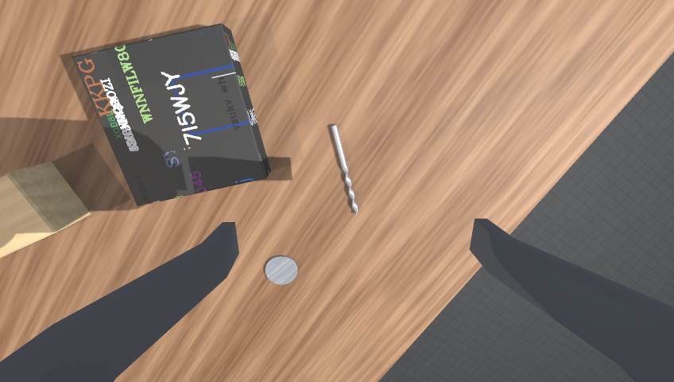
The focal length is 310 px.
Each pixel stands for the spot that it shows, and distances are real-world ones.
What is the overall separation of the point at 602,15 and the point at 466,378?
1783 millimetres

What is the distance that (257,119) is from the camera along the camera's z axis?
7.95 inches

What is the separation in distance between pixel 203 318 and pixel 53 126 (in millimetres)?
170

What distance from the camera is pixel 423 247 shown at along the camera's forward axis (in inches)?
9.34

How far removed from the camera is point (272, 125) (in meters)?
0.204

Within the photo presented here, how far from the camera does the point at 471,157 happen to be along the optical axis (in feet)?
0.714

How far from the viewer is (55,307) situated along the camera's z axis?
0.236 meters

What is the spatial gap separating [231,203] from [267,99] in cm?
7.7

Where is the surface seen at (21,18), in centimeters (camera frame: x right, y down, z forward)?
(-18.4, -10.0, 17.8)

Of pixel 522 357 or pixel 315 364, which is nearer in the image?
pixel 315 364

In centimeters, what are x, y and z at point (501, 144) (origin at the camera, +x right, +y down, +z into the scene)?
(11.6, -3.3, 21.6)

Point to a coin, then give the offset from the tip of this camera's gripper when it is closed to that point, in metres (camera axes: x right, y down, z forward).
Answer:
(281, 270), offset (-0.050, 0.042, 0.107)

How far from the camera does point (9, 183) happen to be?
0.175 m

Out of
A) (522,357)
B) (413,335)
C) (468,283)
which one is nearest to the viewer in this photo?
(413,335)

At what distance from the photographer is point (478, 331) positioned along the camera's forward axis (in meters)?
1.459

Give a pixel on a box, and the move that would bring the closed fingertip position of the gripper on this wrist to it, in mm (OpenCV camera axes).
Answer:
(176, 113), offset (-101, -64, 51)

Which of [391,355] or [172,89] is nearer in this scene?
[172,89]

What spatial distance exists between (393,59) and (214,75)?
0.359 feet

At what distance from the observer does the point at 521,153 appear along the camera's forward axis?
21.9 centimetres
